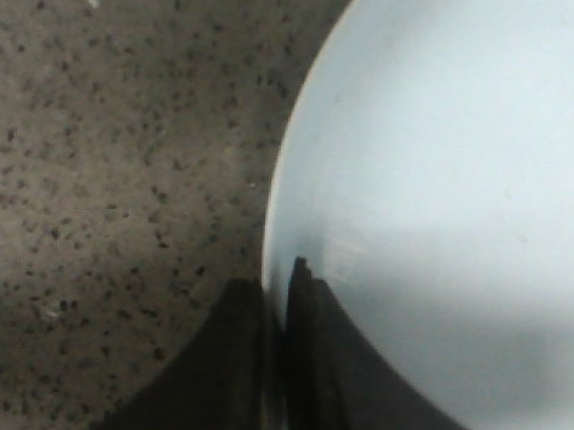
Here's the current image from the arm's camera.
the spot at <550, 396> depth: 14.0 centimeters
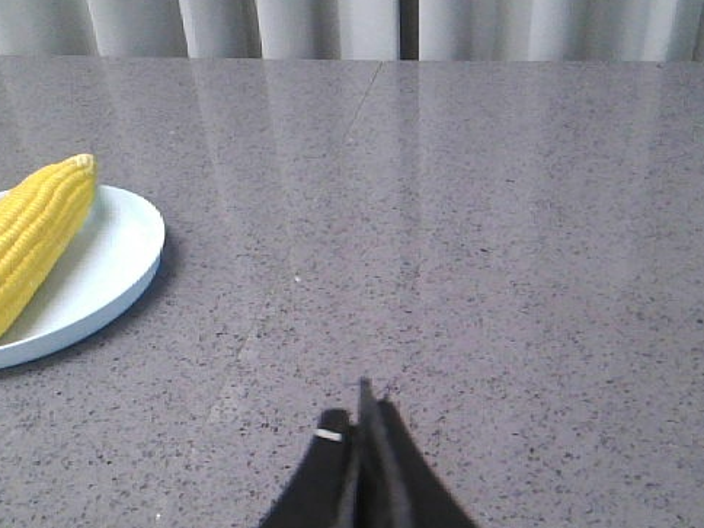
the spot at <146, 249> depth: 44.6 centimeters
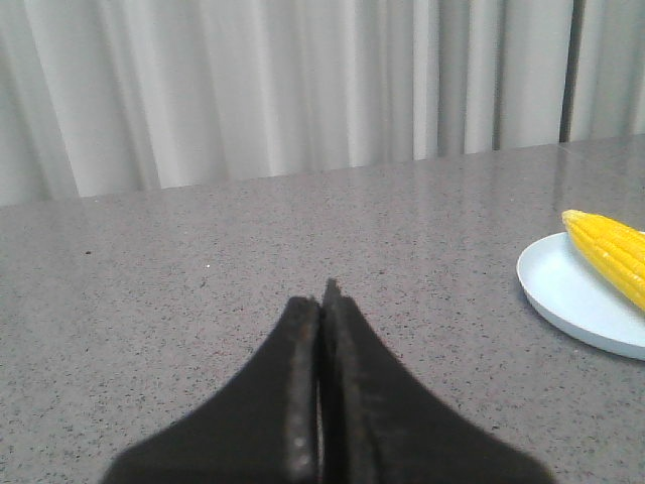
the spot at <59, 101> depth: 72.0 centimeters
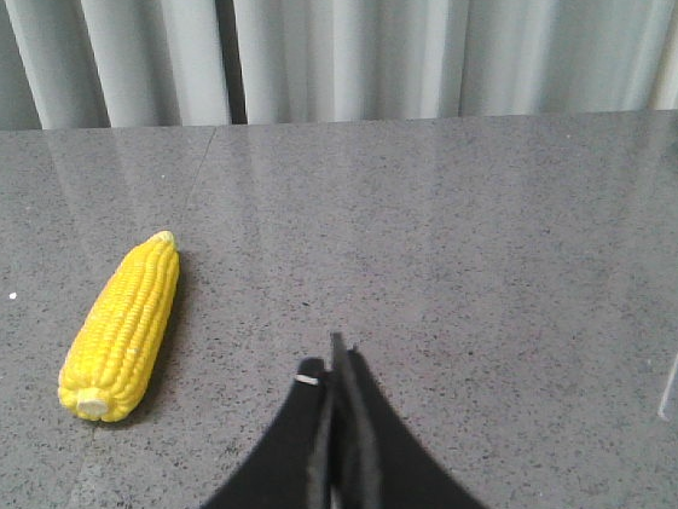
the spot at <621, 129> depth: 70.4 centimeters
